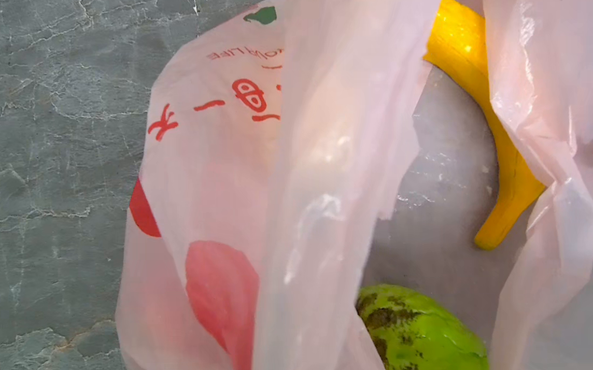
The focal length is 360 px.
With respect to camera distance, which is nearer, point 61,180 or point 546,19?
point 546,19

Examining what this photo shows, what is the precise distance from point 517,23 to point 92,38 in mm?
234

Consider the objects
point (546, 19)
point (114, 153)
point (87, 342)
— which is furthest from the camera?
point (114, 153)

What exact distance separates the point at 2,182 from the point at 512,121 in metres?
0.274

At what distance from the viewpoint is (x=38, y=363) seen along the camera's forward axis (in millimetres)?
179

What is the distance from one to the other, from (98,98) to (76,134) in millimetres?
25

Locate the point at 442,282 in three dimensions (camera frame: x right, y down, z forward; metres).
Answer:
(0.082, 0.052, 0.214)

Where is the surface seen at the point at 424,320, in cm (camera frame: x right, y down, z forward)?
(4.9, 4.9, 14.5)

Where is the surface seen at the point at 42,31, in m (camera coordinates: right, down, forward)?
(-0.165, -0.093, 0.220)

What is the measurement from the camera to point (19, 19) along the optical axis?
0.722 feet

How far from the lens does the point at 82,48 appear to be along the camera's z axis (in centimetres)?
22.1

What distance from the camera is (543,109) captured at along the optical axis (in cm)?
17.6

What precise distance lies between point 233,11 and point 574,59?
0.611 feet

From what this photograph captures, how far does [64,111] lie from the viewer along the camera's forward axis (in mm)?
210

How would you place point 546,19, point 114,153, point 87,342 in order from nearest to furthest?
point 546,19 < point 87,342 < point 114,153

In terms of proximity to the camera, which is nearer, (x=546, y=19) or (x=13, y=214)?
(x=546, y=19)

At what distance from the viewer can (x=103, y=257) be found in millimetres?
195

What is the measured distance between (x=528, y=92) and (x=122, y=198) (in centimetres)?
21.3

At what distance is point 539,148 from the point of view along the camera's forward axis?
0.180 meters

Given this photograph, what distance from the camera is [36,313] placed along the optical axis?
18.4 centimetres

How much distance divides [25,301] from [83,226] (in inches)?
1.86

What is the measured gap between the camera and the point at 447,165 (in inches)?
9.07
